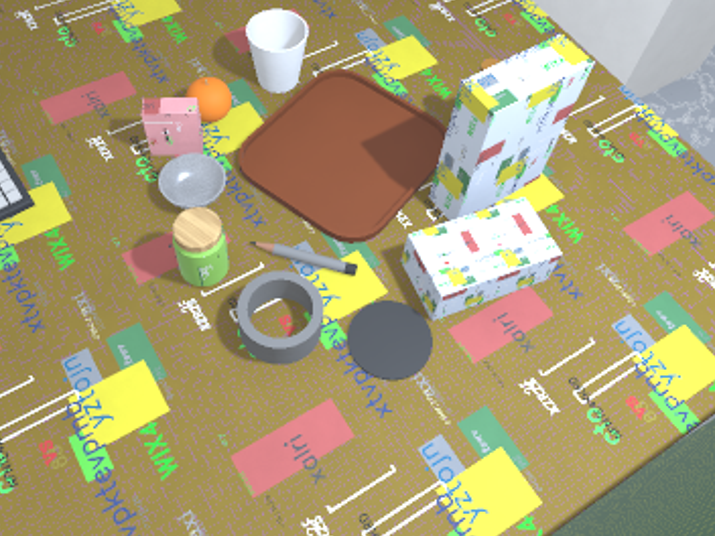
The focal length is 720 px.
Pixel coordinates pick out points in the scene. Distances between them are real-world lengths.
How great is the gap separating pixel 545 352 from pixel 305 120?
463mm

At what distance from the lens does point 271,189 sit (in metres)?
0.955

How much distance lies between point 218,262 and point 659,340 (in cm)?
54.9

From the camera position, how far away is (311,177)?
984 millimetres

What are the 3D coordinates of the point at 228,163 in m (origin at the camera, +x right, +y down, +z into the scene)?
(-0.180, -0.146, 0.989)

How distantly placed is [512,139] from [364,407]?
1.183ft

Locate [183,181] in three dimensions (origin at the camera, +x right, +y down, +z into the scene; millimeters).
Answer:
(-235, -117, 962)

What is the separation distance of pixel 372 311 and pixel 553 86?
338 millimetres

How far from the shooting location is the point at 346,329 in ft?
2.876

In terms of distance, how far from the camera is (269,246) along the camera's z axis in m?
0.912

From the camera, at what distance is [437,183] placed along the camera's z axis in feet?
3.110

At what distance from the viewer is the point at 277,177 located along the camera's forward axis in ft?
3.212

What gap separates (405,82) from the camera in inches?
43.02

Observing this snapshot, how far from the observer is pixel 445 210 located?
3.161ft

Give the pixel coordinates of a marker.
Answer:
[309, 258]

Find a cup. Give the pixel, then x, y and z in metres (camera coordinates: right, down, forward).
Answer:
(277, 35), at (-0.119, -0.345, 1.048)

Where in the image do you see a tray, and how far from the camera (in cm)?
(344,155), 100.8 cm
